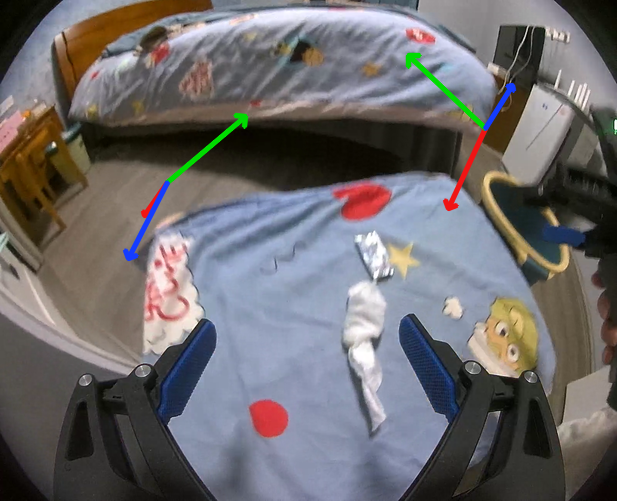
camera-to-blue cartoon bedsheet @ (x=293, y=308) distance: 9 inches.
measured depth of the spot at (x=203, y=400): 7 inches.
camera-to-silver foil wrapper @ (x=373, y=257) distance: 11 inches.
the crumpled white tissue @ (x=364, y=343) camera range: 8 inches.
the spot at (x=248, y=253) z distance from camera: 11 inches.
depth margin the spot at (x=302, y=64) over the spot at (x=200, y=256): 8 inches.
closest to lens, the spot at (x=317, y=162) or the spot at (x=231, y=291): The spot at (x=231, y=291).
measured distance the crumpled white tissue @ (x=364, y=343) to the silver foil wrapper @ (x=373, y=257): 4 inches.
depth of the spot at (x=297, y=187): 27 inches.
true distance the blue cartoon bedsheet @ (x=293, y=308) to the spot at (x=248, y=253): 3 inches.
